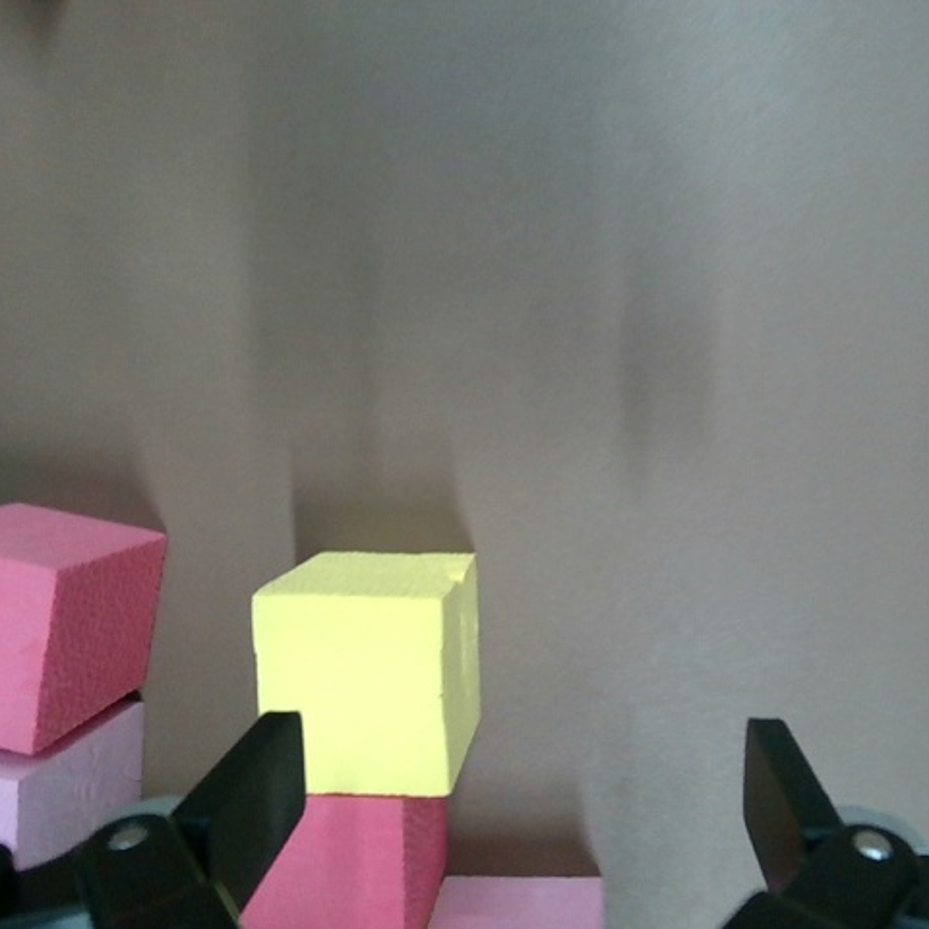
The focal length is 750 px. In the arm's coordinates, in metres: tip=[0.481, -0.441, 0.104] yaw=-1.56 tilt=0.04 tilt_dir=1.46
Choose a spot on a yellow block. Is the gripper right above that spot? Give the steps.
Yellow block: at (362, 637)
Spot straight below the gripper: (557, 615)
Error right in the image ≈ -0.054 m
Error up in the image ≈ 0.011 m, ignoring height (the point only appears below the landing spot because of the viewpoint)
Image right, in the arm's axes = (cos(yaw), sin(yaw)) = (cos(-1.56), sin(-1.56)) = (0.011, -1.000)
Image up, in the arm's axes = (-sin(yaw), cos(yaw)) = (1.000, 0.011)
Move = error right * image right + error up * image up = -0.054 * (0.011, -1.000) + 0.011 * (1.000, 0.011) = (0.010, 0.054) m
Target = tip + move = (0.481, -0.441) + (0.010, 0.054) = (0.491, -0.387) m
Distance to move = sqrt(0.010^2 + 0.054^2) = 0.055 m
Lined up (within 0.02 m)? 0.055 >= 0.02, so no
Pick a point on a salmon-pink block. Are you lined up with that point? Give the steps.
Salmon-pink block: at (53, 591)
Spot straight below the gripper: (557, 615)
Error right in the image ≈ -0.150 m
Error up in the image ≈ 0.024 m
Image right, in the arm's axes = (cos(yaw), sin(yaw)) = (cos(-1.56), sin(-1.56)) = (0.011, -1.000)
Image up, in the arm's axes = (-sin(yaw), cos(yaw)) = (1.000, 0.011)
Move = error right * image right + error up * image up = -0.150 * (0.011, -1.000) + 0.024 * (1.000, 0.011) = (0.022, 0.150) m
Target = tip + move = (0.481, -0.441) + (0.022, 0.150) = (0.503, -0.291) m
Distance to move = sqrt(0.022^2 + 0.150^2) = 0.152 m
Lined up (within 0.02 m)? 0.152 >= 0.02, so no
